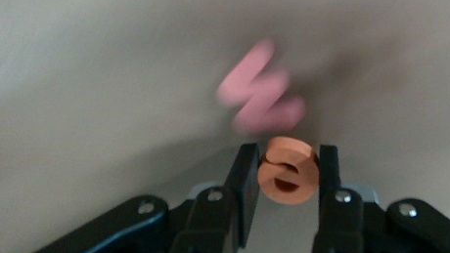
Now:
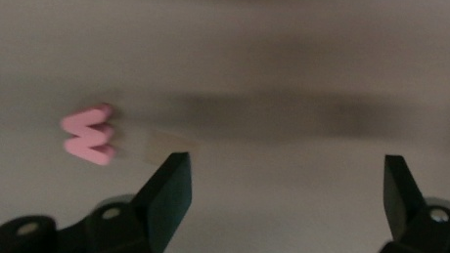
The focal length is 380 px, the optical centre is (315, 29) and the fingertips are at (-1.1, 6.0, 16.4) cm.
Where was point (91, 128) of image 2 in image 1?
[257, 81]
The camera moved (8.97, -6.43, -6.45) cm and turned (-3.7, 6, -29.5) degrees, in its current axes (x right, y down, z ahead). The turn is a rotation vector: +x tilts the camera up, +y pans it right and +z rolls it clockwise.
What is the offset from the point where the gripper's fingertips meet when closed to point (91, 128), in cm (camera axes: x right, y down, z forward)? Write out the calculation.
Same point in image 1: (257, 81)
Lens distortion: small
With the camera's turn undone = (257, 81) rotated by (3.7, -6, 29.5) degrees = (205, 12)
Disparity in y = 12 - 128 = -116 px
Pixels from centre = 12 - 29 = -17 px
Depth = (focal length * move down - pixels from centre * move ahead) / disparity = (380 * (-6.43) - (-17) * (-6.45)) / (-116) = (-2443.4 - 109.65) / (-116) = -2553.05 / (-116) = 22.0 cm
Right of the camera: about -13.2 cm
Down from the camera: about 5.8 cm
Offset = (right, down, depth) - fingertips = (-13.2, 5.8, 22.0) - (-1.1, 6.0, 16.4) = (-12.1, -0.2, 5.6) cm
If I closed now, would that point be between the fingertips? no
